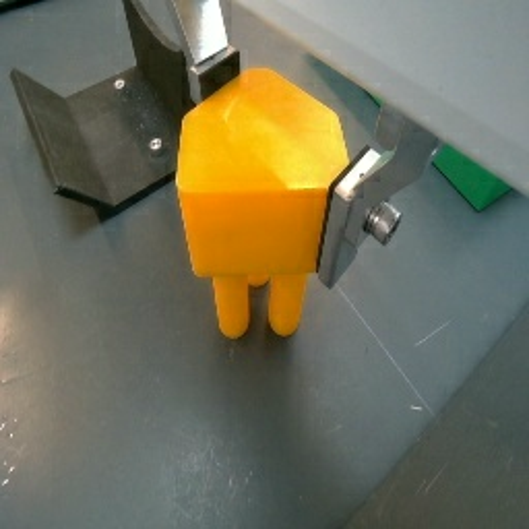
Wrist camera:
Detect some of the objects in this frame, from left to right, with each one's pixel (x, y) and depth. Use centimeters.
- black metal bracket: [108, 145]; 25.9 cm
- green block: [478, 184]; 23.6 cm

